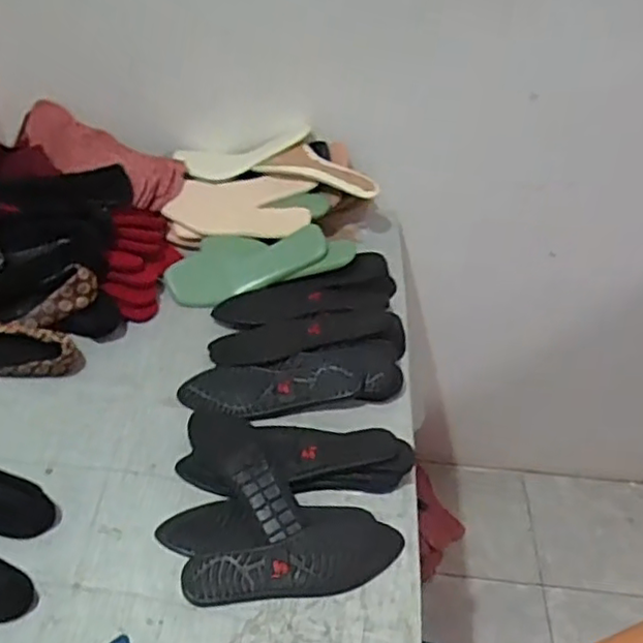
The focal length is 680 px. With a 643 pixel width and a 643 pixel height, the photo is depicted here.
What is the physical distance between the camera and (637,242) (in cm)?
144.3

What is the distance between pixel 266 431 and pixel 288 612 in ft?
0.757

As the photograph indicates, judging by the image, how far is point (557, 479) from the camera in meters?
1.805

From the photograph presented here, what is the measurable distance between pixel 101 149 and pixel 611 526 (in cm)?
147.8

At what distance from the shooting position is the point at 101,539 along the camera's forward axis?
718 millimetres

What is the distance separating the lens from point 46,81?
1.311 m

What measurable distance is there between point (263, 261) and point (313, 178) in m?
0.163

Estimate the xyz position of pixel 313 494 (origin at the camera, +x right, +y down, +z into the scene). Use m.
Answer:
(-0.009, 0.204, 0.783)

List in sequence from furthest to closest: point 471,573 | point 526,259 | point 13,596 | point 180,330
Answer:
point 471,573 → point 526,259 → point 180,330 → point 13,596

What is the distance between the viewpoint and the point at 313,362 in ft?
2.955

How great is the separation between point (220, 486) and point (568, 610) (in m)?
1.119

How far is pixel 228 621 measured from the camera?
0.667 metres

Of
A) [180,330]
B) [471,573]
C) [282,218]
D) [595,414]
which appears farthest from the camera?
[595,414]

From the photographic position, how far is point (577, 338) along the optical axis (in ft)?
5.309

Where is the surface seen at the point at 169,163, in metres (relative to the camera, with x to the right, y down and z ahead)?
(-0.248, -0.253, 1.109)

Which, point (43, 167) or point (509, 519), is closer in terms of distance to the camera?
point (43, 167)

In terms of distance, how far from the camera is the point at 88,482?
30.27 inches

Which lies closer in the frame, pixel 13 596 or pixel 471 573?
pixel 13 596

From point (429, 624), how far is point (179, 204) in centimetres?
102.7

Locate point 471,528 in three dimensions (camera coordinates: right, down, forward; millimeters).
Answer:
(372, 516, 1676)

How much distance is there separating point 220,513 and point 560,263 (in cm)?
98.2

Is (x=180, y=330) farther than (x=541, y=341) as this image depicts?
No

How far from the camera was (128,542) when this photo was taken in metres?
0.722
